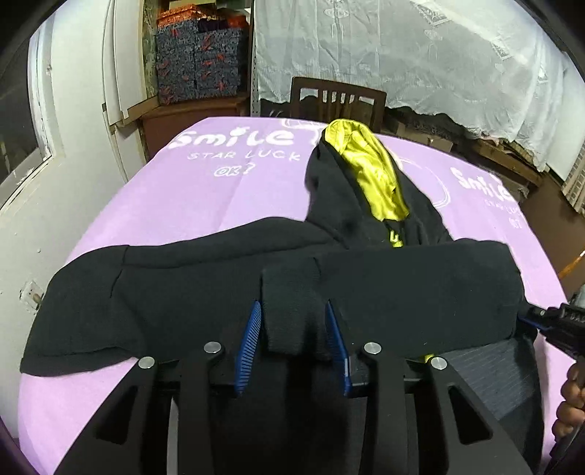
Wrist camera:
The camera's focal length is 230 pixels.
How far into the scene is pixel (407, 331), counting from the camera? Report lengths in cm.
I'd estimate 16.1 centimetres.
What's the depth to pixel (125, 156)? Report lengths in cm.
Roughly 89.9 centimetres.
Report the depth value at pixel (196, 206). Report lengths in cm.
25.2 centimetres, roughly.
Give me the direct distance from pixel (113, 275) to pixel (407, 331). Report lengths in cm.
Around 25.7 centimetres, point to point.
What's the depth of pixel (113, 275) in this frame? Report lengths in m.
Somewhere near 0.152 metres.
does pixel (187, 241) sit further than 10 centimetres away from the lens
yes
